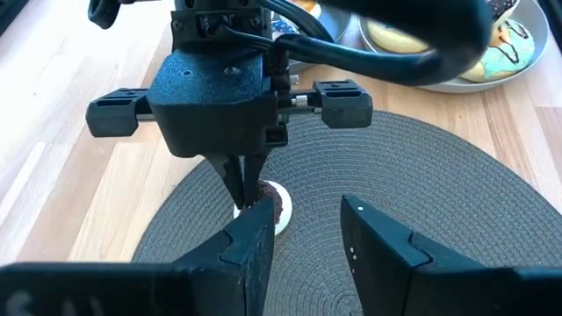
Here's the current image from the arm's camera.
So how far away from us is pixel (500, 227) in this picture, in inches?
Roughly 9.1 in.
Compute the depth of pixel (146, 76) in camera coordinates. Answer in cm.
About 34.6 cm from the camera.
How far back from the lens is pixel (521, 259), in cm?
Looks like 22.0 cm.
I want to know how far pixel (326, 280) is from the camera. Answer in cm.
Depth: 22.4 cm.
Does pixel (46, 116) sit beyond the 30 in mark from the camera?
no
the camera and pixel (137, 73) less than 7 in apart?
no
